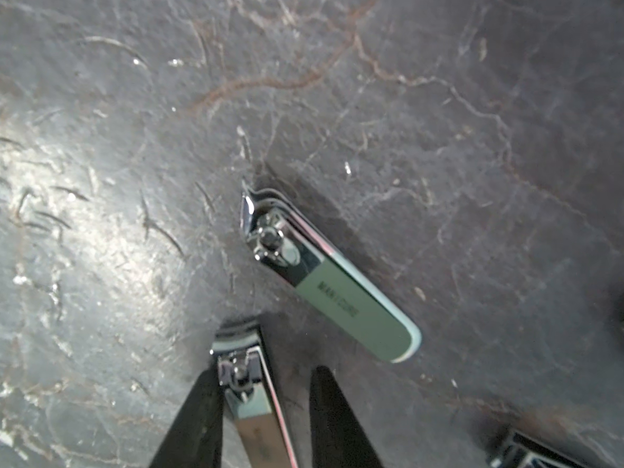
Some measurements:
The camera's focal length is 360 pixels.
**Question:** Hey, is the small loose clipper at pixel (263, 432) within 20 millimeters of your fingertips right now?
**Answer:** Yes

